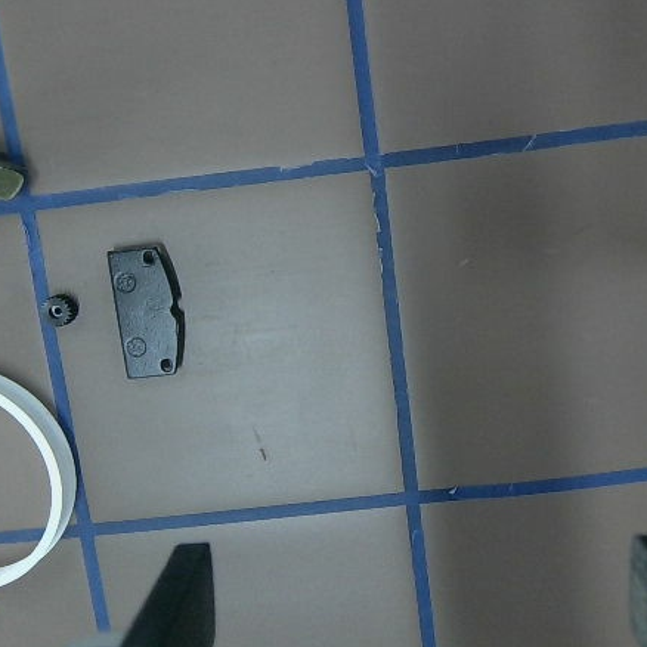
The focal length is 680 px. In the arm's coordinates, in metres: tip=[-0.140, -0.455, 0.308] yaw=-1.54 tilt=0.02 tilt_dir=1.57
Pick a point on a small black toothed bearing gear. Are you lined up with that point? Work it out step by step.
Small black toothed bearing gear: at (61, 309)
Going straight down, the gripper lands at: (394, 339)
Offset right in the picture ≈ -0.226 m
Offset up in the picture ≈ 0.025 m
Picture right, in the arm's axes = (cos(yaw), sin(yaw)) = (cos(-1.54), sin(-1.54)) = (0.031, -1.000)
Picture up, in the arm's axes = (-sin(yaw), cos(yaw)) = (1.000, 0.031)
Move = offset right × picture right + offset up × picture up = -0.226 × (0.031, -1.000) + 0.025 × (1.000, 0.031) = (0.018, 0.227) m
New position = tip + move = (-0.140, -0.455) + (0.018, 0.227) = (-0.122, -0.228) m
Distance to move = √(0.018² + 0.227²) = 0.228 m
Lined up (within 0.02 m)? 0.228 ≥ 0.02, so no
